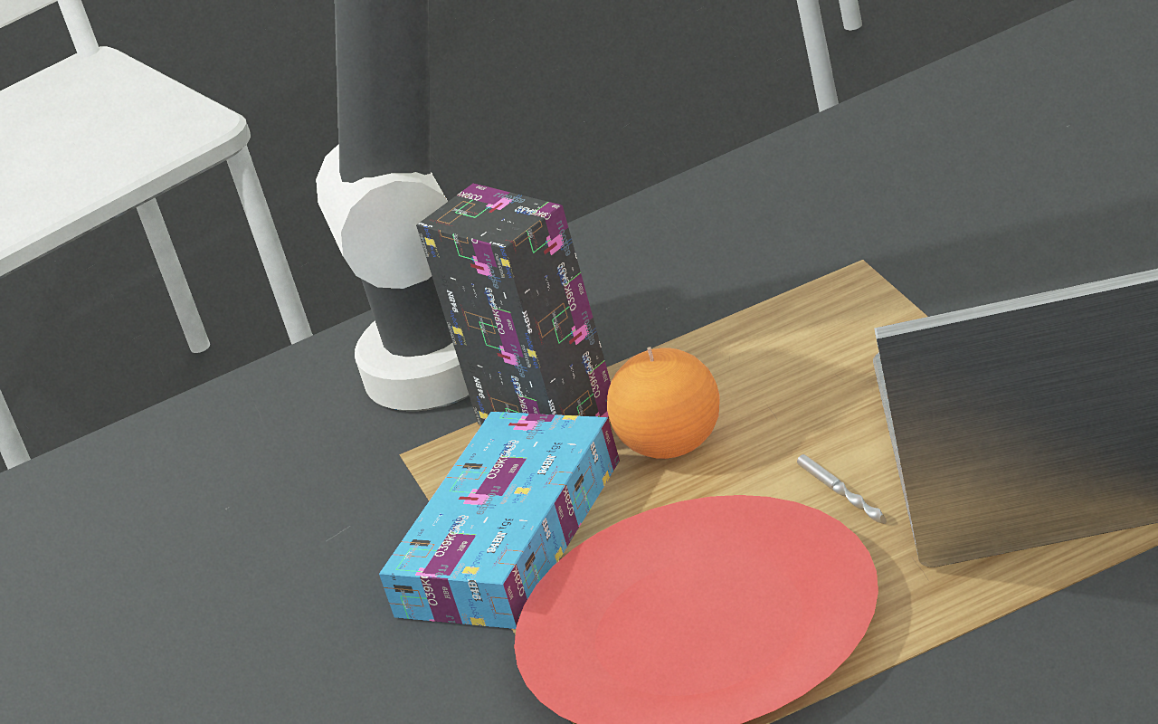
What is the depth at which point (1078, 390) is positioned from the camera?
1.38 m

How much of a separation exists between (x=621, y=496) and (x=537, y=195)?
1921mm

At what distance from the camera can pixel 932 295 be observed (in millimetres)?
1750

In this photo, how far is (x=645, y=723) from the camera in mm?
1418

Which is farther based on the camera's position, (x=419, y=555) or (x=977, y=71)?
(x=977, y=71)

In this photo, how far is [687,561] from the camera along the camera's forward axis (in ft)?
5.09

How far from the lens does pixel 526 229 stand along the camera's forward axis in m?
1.61

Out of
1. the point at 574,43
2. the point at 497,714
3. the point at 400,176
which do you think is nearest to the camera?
the point at 497,714

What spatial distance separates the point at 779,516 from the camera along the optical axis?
1.55m

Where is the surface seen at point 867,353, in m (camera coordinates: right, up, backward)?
(0.200, 0.006, -1.706)

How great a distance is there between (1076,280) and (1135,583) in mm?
338

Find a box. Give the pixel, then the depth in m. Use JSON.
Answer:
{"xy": [500, 519], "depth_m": 1.577}

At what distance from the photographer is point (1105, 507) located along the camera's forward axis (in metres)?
1.47

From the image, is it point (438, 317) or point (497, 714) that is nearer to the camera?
point (497, 714)

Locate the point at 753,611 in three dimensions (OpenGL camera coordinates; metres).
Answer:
(0.106, -0.152, -1.495)

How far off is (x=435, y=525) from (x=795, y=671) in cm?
28.1

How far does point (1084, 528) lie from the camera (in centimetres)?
147.9

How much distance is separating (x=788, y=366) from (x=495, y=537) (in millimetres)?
273
